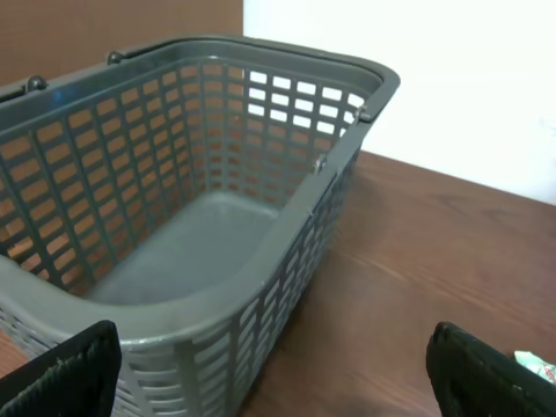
Prompt: quick check: pixel x=385, y=187 or pixel x=9, y=29 closer to cam?
(a) pixel x=9, y=29
(b) pixel x=385, y=187
Response: (a) pixel x=9, y=29

Prompt: Is the camera closer to the gray basket at x=244, y=52 than to pixel x=474, y=92?
(a) No
(b) Yes
Response: (b) Yes

Prompt: Pixel x=306, y=337 or pixel x=170, y=162, which one's closer?
(a) pixel x=170, y=162
(b) pixel x=306, y=337
Response: (b) pixel x=306, y=337

